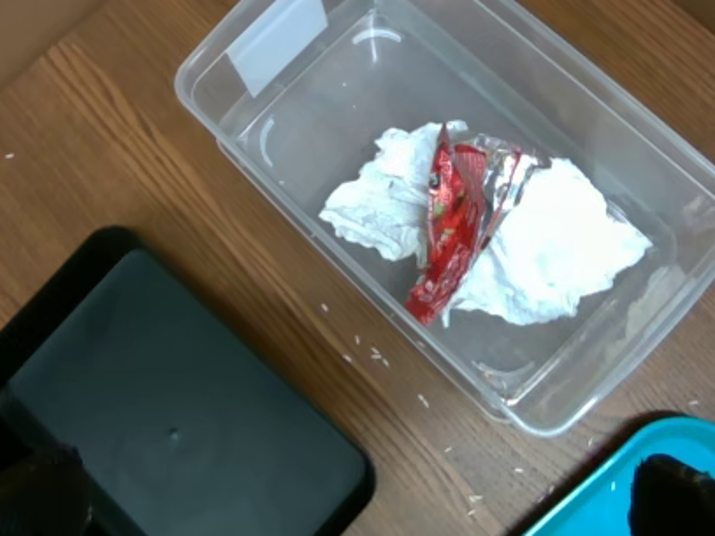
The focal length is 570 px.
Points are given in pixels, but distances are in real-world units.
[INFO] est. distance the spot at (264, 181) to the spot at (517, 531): 0.30 m
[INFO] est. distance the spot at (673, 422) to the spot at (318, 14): 0.38 m
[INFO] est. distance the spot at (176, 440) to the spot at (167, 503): 0.04 m
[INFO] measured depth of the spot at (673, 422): 0.39 m
